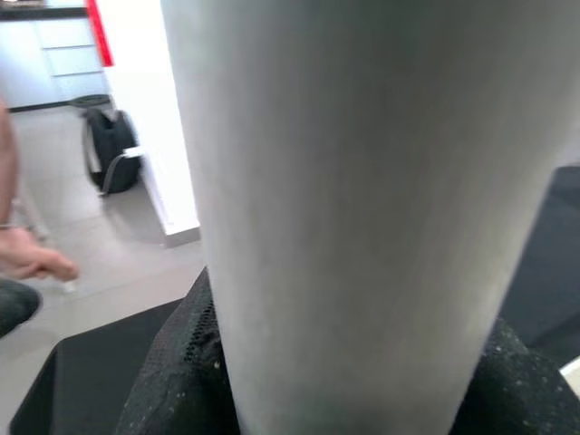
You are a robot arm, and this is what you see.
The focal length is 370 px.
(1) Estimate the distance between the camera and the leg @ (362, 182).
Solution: 1.8 inches
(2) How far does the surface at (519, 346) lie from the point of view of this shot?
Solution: 2.6 inches
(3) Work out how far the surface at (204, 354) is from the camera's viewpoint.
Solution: 2.4 inches
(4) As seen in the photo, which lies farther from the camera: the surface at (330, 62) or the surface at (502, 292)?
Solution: the surface at (502, 292)
